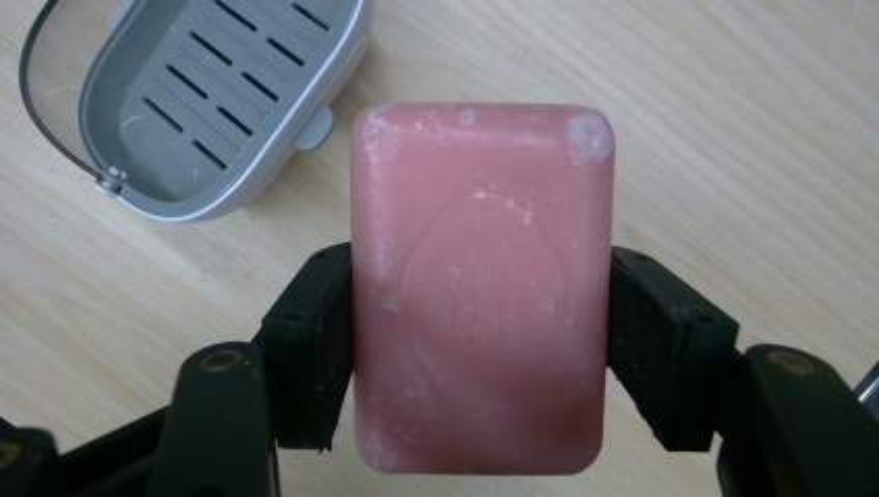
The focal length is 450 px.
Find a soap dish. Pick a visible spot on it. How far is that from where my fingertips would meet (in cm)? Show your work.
Where the fingertips would meet: pixel (474, 274), depth ≈ 11.2 cm
Soap dish: pixel (210, 106), depth ≈ 17.6 cm
Forward = object depth − fingertip depth = 17.6 − 11.2 = 6.4 cm
Right of the fingertips ≈ -9.8 cm
Down from the fingertips ≈ -6.2 cm
Total distance = √(forward² + right² + down²) = √(6.4² + (-9.8)² + (-6.2)²) = 13.2 cm
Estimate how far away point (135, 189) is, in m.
0.165
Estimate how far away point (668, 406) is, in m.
0.073
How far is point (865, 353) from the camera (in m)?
0.222
